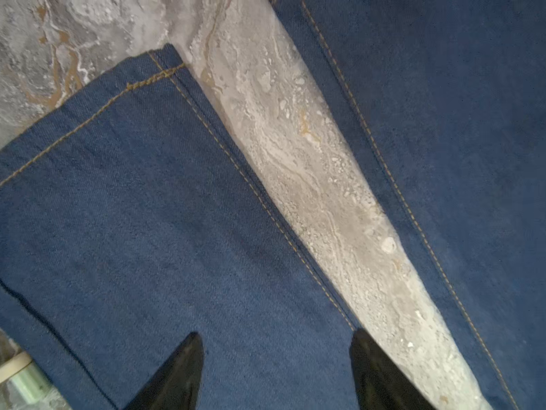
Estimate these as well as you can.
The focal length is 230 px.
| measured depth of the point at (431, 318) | 15.6 cm |
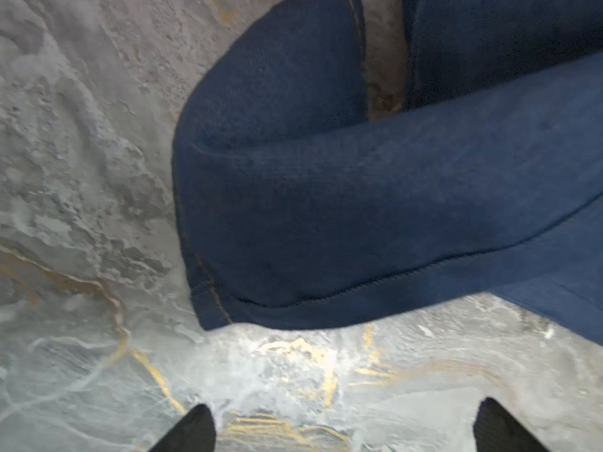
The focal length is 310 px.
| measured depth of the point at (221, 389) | 14.8 cm |
